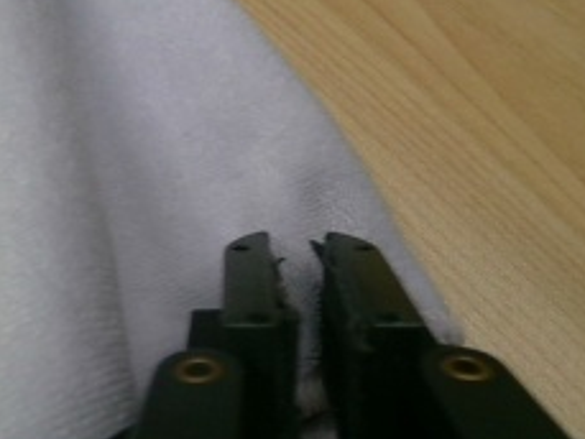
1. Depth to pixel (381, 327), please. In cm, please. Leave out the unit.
7.1
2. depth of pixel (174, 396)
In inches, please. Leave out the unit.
2.4
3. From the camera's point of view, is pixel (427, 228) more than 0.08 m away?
yes
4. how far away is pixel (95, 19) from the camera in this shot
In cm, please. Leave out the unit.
13.0
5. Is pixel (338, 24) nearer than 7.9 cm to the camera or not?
no
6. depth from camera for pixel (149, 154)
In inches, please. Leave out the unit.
4.4
